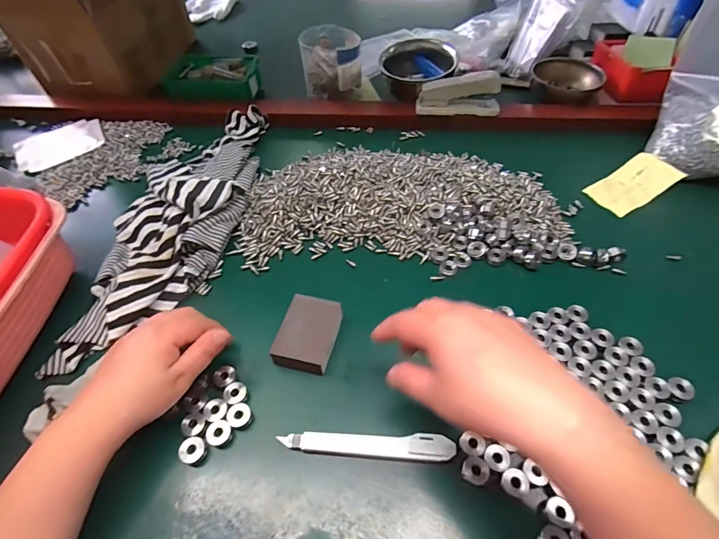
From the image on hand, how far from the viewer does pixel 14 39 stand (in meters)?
0.581

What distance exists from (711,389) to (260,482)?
1.728 ft

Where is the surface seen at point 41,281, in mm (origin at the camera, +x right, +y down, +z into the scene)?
(-317, 12, 376)

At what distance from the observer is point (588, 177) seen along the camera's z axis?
0.520 meters

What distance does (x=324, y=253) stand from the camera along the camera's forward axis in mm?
445

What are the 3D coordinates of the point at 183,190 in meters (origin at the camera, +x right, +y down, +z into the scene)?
(-0.203, -0.091, 0.436)

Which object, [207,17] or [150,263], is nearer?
[150,263]

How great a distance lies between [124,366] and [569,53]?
879mm

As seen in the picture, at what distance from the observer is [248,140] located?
56.6 centimetres

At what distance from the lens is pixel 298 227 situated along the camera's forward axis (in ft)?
1.530

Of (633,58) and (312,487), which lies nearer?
(312,487)

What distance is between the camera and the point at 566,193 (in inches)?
19.60

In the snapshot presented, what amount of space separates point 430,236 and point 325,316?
17.3cm

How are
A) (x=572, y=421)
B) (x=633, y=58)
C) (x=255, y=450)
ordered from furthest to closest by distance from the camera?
(x=633, y=58) → (x=255, y=450) → (x=572, y=421)

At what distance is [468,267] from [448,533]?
0.843 feet

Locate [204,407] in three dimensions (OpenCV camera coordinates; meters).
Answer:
(-0.136, 0.121, 0.331)

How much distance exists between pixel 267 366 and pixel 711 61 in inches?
25.31

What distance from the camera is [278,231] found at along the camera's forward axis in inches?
18.14

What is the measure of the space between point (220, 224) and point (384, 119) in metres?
0.321

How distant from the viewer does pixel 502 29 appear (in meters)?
0.708

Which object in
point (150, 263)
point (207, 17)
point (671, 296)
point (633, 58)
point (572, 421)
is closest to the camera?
point (572, 421)

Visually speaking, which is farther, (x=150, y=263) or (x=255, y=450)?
(x=150, y=263)

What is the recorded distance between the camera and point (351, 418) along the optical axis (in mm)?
343
